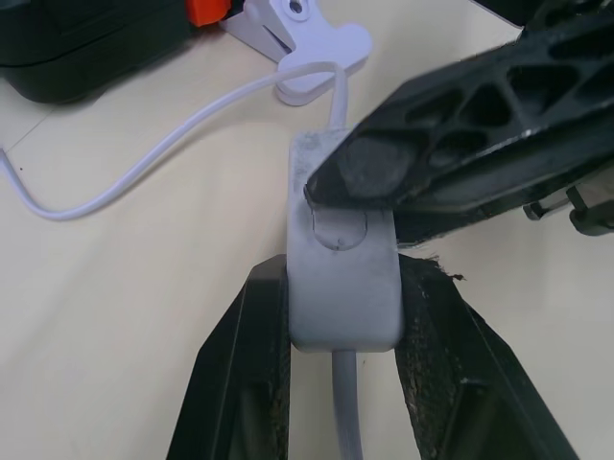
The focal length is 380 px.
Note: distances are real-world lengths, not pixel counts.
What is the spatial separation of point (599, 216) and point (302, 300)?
0.086m

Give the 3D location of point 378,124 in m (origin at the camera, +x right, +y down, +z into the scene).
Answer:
(0.013, -0.020, 0.069)

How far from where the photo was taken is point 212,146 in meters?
0.216

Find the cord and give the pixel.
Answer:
(149,160)

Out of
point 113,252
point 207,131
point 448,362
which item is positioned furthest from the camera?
point 207,131

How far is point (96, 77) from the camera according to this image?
21.1 cm

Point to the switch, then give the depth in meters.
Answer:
(343,273), 0.078 meters

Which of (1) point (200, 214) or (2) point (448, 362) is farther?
(1) point (200, 214)

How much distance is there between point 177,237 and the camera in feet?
0.617

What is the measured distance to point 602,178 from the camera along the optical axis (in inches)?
3.55

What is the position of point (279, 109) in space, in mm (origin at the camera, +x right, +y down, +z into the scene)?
(-17, -75, 231)

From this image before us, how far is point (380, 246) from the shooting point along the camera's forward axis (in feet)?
0.258

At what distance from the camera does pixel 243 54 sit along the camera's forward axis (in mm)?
257

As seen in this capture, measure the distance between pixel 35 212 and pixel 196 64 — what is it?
0.135 m

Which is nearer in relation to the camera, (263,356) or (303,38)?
(263,356)

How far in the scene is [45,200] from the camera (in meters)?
0.199

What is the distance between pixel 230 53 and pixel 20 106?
0.137m

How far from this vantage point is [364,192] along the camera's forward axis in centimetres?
7.3

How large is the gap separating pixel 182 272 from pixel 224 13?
0.169m
